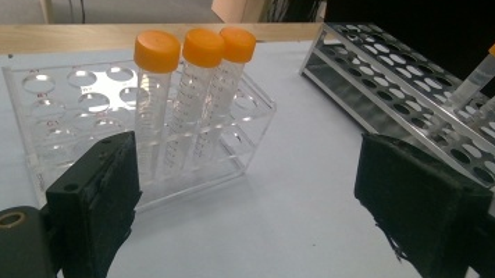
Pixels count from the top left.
**Question:** I need the smooth matt orange cap at pixel (239,39) at the orange-capped tube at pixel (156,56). Do I move it left or right in the picture?
**Answer:** left

**Question:** The smooth matt orange cap at pixel (239,39) narrower than 40 mm? Reply YES or NO.
**Answer:** YES

